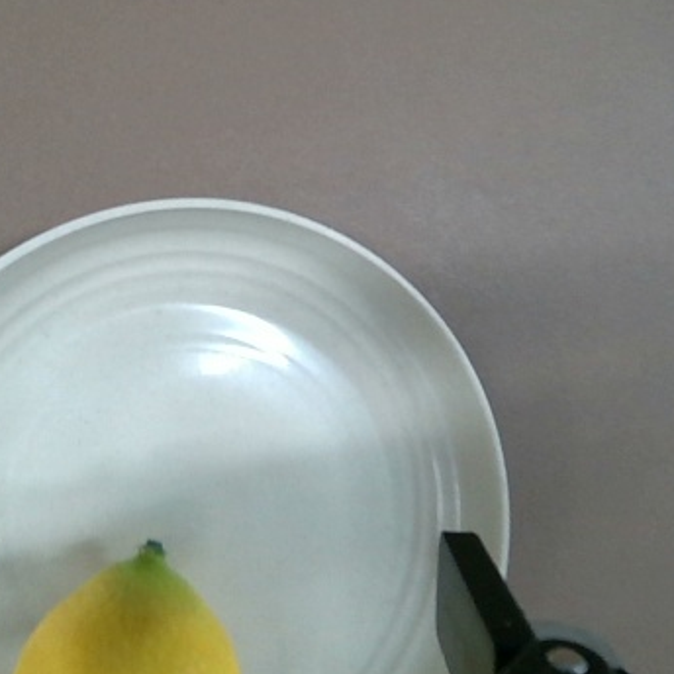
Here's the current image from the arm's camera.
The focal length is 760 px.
### fingertips—the yellow lemon distance? Reply in plain English.
It's 36 mm.

